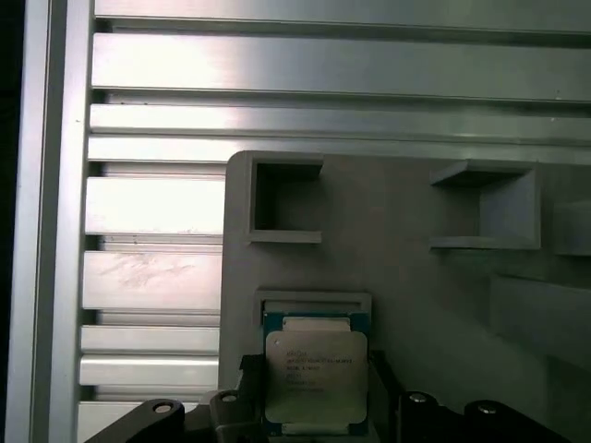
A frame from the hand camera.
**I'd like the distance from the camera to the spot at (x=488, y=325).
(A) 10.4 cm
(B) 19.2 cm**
(B)

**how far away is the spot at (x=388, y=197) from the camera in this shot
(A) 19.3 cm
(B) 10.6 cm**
(A)

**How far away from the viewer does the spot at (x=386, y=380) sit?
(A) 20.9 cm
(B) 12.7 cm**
(B)

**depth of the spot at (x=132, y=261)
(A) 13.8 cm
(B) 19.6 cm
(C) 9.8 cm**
(B)

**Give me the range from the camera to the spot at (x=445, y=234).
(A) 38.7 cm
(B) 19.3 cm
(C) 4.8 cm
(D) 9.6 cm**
(B)

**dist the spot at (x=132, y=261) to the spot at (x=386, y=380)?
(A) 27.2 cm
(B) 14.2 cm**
(B)

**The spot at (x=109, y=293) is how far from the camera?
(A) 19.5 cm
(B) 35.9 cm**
(A)

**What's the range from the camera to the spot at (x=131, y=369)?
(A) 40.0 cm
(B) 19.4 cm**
(B)

